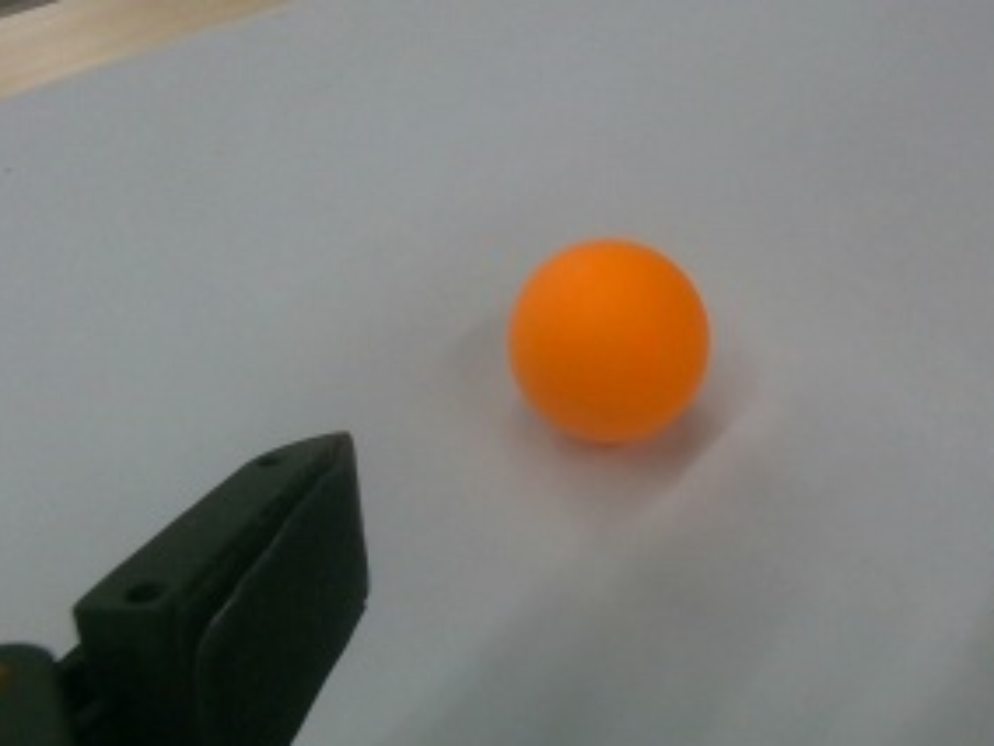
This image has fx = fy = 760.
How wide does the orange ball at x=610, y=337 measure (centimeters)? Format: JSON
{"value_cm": 3.8}
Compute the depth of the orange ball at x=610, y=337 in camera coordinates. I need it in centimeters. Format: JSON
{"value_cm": 13.6}
